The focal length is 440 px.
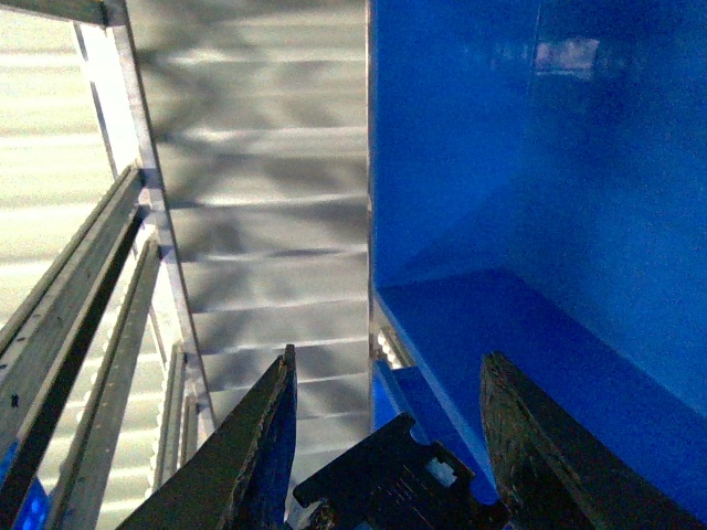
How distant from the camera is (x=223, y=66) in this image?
805 millimetres

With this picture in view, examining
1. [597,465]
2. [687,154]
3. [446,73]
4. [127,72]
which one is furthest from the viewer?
[127,72]

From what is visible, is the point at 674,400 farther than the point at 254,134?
No

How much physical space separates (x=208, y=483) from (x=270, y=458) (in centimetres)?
1.3

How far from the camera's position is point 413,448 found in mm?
96

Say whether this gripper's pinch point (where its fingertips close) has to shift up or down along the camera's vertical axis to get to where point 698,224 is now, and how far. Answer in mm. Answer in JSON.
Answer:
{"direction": "up", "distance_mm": 53}

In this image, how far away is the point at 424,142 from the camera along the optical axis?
41.2 cm

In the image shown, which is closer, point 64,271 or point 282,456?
point 282,456

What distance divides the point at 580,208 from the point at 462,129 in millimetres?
128

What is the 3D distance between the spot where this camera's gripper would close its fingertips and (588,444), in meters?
0.043

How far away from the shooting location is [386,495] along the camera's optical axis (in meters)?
0.088

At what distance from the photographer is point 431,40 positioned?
37.0 cm

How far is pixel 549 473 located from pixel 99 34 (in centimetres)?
90.9

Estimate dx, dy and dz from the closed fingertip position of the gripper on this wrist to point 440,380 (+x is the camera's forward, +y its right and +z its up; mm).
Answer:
(253, 62, -67)

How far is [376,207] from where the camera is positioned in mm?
435

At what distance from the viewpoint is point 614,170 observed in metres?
0.347

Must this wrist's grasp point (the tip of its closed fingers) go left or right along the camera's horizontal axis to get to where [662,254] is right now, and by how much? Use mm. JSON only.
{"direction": "right", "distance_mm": 217}

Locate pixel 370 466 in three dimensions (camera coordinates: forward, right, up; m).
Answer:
(0.093, 0.004, -0.042)

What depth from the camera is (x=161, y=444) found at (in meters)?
0.822

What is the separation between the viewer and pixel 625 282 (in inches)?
13.76

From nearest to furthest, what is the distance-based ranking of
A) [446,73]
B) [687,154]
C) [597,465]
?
1. [597,465]
2. [687,154]
3. [446,73]

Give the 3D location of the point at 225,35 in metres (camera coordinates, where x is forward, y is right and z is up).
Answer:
(0.785, -0.230, 0.421)

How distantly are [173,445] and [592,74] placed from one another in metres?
0.874

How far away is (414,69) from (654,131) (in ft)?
0.627

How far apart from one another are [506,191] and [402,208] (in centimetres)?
11.2

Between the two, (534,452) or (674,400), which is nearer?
(534,452)

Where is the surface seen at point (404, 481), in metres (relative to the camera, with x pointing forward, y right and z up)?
(0.090, 0.011, -0.044)
